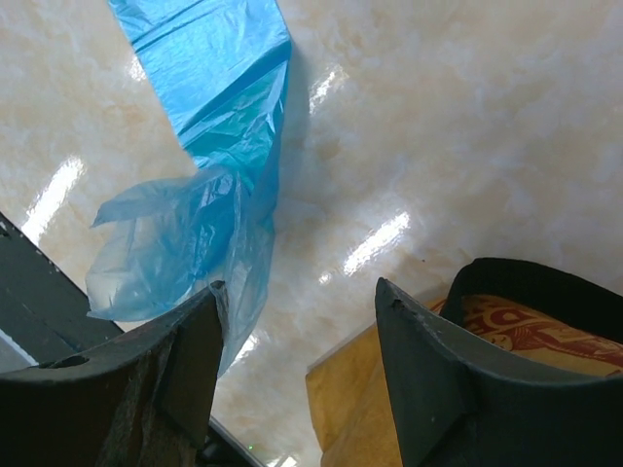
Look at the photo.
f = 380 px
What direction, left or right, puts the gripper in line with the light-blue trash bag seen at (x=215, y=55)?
left
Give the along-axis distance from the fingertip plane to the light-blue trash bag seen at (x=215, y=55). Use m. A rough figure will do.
0.20
